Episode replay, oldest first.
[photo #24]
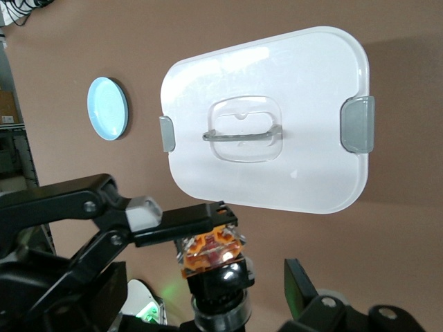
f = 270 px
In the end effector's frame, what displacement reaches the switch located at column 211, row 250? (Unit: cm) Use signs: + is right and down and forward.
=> [+0.4, -1.1, -0.5]
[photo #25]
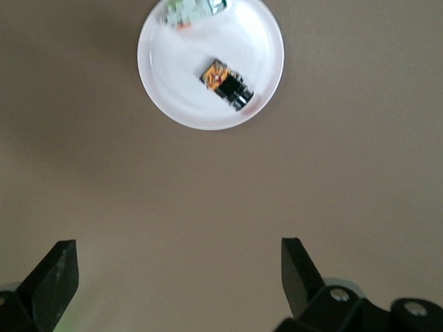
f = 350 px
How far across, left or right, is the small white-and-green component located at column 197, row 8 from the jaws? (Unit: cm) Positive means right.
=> +0.8
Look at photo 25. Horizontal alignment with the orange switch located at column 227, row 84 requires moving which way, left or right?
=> right
